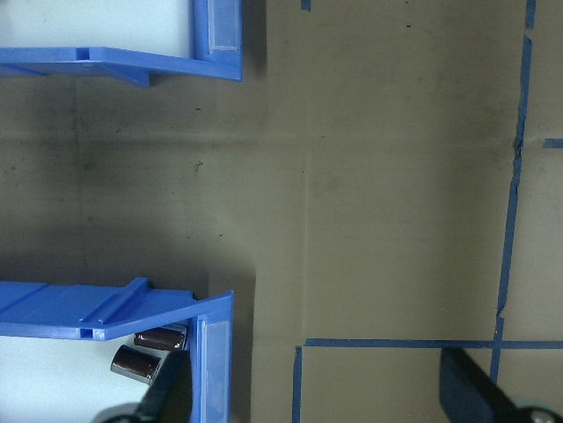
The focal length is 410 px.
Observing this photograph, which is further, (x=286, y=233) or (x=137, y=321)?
(x=286, y=233)

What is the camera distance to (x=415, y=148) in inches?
17.75

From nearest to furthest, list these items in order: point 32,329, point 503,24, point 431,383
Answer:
point 32,329, point 503,24, point 431,383

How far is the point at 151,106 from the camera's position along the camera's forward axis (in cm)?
44.4

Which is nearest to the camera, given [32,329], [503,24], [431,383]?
[32,329]

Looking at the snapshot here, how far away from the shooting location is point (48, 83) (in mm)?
440

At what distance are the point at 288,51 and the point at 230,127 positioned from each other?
4.01 inches

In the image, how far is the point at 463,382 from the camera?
0.410 ft

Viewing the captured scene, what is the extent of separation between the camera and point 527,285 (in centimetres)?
47.7

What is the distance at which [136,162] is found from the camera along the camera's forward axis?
454 mm

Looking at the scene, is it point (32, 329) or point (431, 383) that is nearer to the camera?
point (32, 329)

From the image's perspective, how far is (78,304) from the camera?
1.335 feet

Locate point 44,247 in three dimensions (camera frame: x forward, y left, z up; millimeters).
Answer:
(470, 279, -42)

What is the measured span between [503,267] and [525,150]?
0.136 m

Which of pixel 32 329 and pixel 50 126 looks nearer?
pixel 32 329

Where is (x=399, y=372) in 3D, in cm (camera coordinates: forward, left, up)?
(49.4, -13.9, -19.6)

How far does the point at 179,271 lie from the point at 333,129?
0.788ft

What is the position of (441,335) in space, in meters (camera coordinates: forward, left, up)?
(0.487, -0.187, -0.149)

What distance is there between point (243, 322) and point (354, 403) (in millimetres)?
172

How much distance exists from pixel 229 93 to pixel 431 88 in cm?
21.9

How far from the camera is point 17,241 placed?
1.539ft

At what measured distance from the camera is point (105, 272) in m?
0.475

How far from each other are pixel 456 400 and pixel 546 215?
0.416 metres
